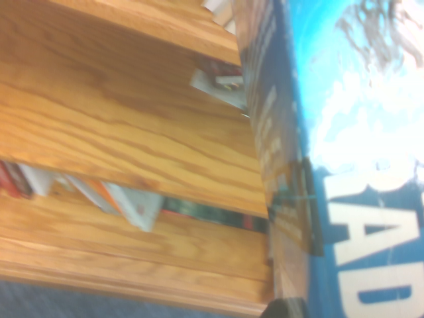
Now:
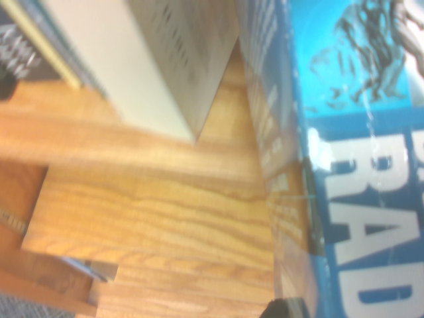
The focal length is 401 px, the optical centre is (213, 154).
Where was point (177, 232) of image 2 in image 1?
[43, 136]
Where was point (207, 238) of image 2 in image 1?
[70, 144]
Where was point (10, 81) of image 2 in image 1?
out of view
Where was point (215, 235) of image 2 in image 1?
[77, 143]
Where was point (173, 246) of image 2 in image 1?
[39, 146]
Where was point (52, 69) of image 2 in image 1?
out of view
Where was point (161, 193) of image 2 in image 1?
[32, 105]
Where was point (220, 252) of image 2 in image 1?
[79, 155]
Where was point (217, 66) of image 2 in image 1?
out of view
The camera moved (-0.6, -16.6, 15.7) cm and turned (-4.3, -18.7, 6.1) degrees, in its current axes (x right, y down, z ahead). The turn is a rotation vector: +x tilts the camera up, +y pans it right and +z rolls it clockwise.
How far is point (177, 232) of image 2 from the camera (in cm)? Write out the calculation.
In image 1: (43, 136)
Lens distortion: small
Without the rotation = (43, 136) rotated by (4.3, 18.7, -6.1) degrees = (180, 118)
Shift in y = 118 − 232 = -114 px
Pixels from centre = 118 − 154 = -36 px
Depth = (focal length × move down − pixels from centre × move ahead) / shift = (401 × (-16.6) − (-36) × 15.7) / (-114) = (-6656.6 − (-565.2)) / (-114) = -6091.4 / (-114) = 53.4 cm
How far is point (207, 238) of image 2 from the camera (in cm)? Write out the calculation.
In image 1: (70, 144)
Lens distortion: small
Without the rotation = (70, 144) rotated by (4.3, 18.7, -6.1) degrees = (204, 123)
Shift in y = 123 − 238 = -115 px
Pixels from centre = 123 − 154 = -31 px
Depth = (focal length × move down − pixels from centre × move ahead) / shift = (401 × (-16.6) − (-31) × 15.7) / (-115) = (-6656.6 − (-486.7)) / (-115) = -6169.9 / (-115) = 53.7 cm
